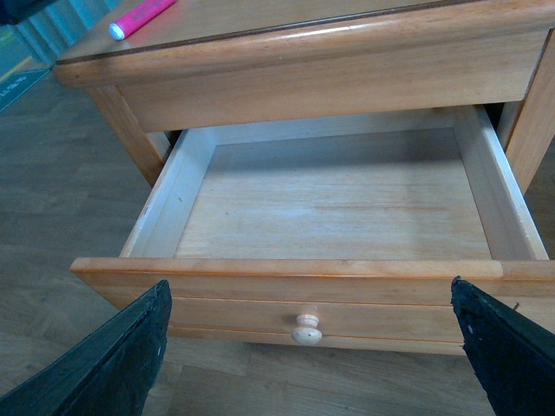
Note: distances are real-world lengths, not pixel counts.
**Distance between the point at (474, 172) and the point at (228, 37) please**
27.9 cm

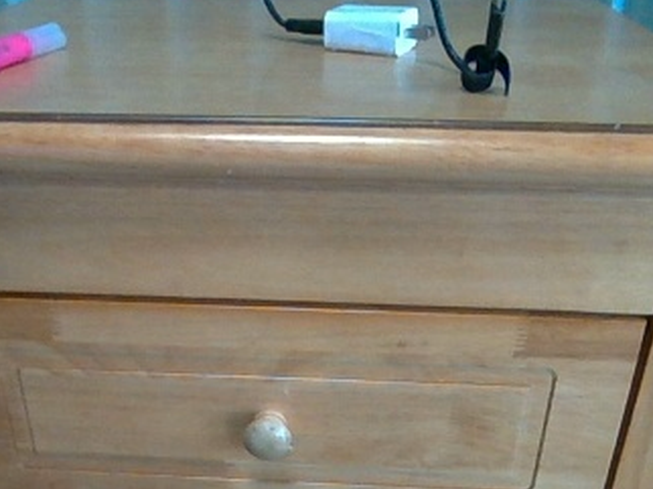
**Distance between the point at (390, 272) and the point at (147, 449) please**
16.5 cm

